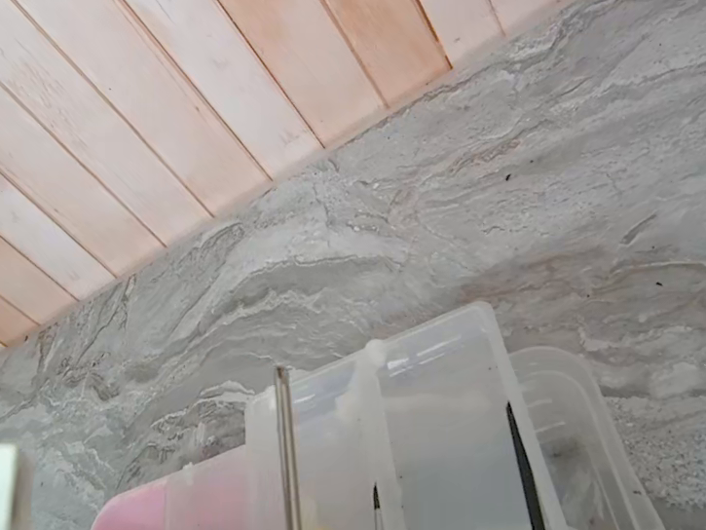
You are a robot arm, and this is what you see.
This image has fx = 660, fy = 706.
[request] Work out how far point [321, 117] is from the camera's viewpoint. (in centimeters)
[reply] 64.0 centimeters
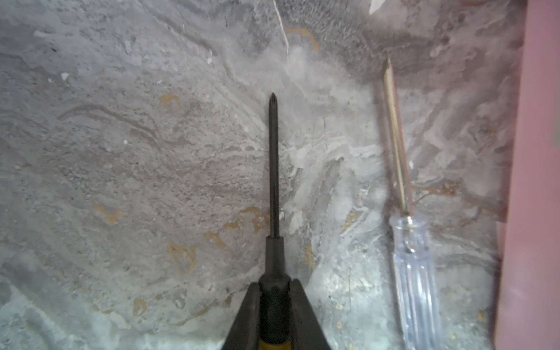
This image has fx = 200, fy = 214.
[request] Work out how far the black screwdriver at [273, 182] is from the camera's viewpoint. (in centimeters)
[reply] 9.9 centimeters
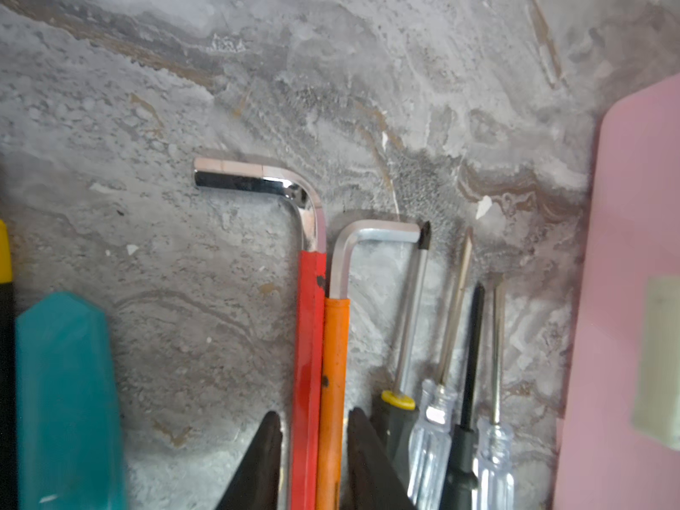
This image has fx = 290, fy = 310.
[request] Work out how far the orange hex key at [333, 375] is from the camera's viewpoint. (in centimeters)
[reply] 11.4 centimeters
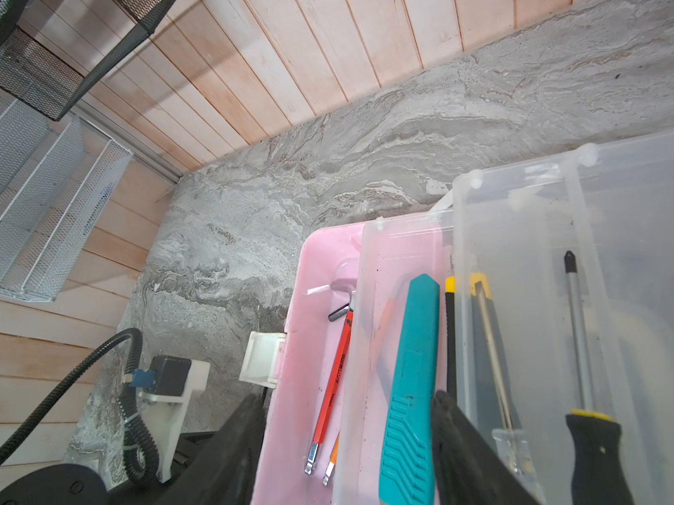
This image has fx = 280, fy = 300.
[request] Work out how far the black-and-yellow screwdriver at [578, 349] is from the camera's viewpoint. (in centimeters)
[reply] 13.4 centimeters
